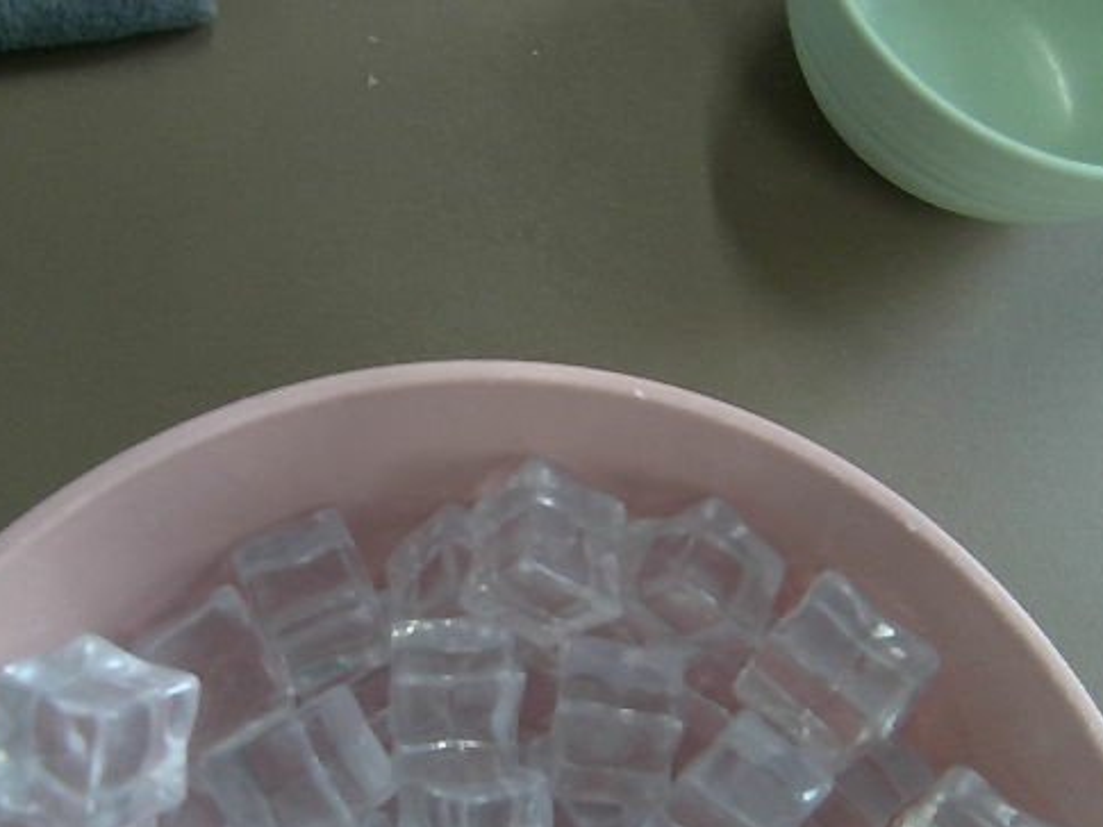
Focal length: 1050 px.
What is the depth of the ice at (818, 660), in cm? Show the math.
Real size ≈ 2.4 cm
Opposite edges: (776, 626), (896, 723)
Apparent size = √((896 − 776)² + (723 − 626)²) = 154 px
Distance from the camera = focal length × real size ÷ apparent size = 1050 × 2.4 ÷ 154 = 16.4 cm
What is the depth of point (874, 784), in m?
0.173
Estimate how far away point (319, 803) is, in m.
0.183
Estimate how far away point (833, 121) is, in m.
0.276
